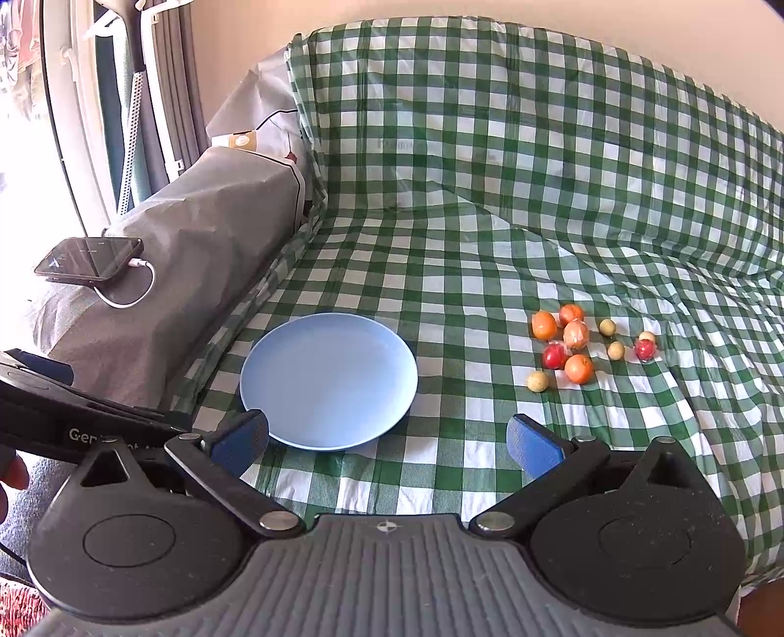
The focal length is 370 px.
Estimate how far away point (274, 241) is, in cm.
56.3
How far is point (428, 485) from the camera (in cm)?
32.6
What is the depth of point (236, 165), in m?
0.519
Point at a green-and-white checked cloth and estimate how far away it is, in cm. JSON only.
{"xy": [489, 220], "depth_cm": 64.0}
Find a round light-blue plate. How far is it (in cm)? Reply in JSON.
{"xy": [328, 386], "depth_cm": 40.4}
